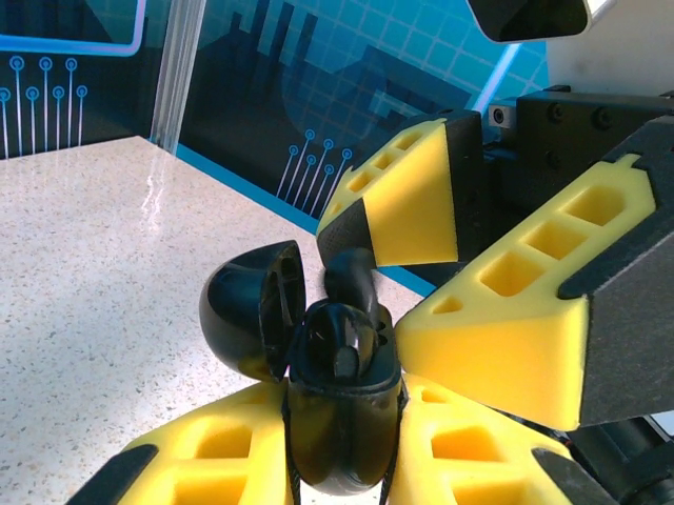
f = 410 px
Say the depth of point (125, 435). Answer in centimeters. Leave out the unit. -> 32.2
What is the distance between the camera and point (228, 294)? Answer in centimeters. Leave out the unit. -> 7.4
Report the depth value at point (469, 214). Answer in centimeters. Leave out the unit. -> 16.2
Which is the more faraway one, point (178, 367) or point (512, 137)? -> point (178, 367)
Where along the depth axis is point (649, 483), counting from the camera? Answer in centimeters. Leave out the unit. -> 32.2
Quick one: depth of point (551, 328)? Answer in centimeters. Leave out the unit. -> 7.4
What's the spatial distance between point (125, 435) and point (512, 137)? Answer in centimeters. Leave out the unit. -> 34.4
